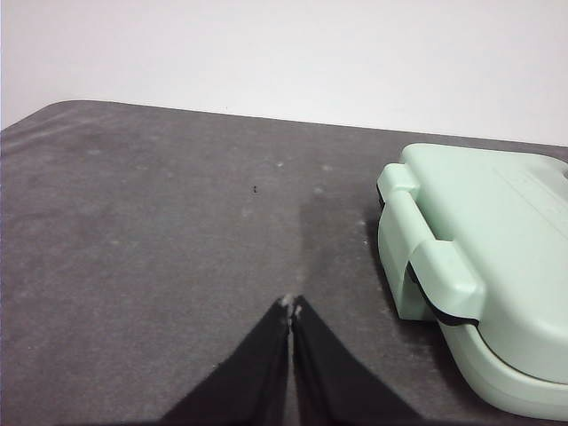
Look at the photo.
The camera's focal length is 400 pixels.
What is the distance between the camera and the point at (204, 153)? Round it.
21 inches
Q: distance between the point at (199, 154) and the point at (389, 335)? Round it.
14 inches
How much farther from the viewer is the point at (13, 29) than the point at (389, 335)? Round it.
13 inches
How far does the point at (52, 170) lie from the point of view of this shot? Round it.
18 inches
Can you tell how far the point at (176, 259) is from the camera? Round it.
13 inches
